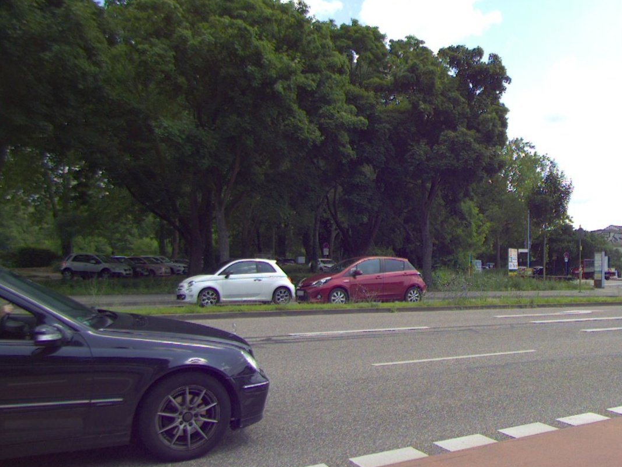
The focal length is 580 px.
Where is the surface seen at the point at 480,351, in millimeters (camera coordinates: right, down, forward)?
(2519, 1685, 8228)

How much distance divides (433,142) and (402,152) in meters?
4.64

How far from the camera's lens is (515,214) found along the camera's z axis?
6691 cm

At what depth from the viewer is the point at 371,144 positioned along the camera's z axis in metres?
26.5

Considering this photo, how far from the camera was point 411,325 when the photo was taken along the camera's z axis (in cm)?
1113

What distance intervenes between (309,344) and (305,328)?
175 cm

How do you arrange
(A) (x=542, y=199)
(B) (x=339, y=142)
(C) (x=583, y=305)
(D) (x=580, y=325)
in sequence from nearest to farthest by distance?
(D) (x=580, y=325) → (C) (x=583, y=305) → (B) (x=339, y=142) → (A) (x=542, y=199)

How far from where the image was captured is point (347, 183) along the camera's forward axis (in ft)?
89.1

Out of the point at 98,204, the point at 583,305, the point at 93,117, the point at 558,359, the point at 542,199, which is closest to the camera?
the point at 558,359

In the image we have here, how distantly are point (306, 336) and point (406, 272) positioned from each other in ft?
25.3

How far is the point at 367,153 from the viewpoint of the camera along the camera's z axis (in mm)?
26454

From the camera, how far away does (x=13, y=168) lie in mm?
38080

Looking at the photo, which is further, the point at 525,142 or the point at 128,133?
the point at 525,142

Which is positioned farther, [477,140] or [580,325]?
[477,140]

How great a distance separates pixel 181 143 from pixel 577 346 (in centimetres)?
1629

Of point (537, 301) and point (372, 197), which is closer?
point (537, 301)

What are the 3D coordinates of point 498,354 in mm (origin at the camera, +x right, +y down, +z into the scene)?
(2754, 1703, 8082)

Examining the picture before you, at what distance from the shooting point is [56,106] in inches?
869

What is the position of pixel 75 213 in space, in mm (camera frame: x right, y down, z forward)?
(-20599, -1650, 55674)

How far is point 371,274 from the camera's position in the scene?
16.6 meters

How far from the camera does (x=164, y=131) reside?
20.5 m

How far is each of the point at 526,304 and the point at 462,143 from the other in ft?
34.7

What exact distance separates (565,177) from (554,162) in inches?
42.5
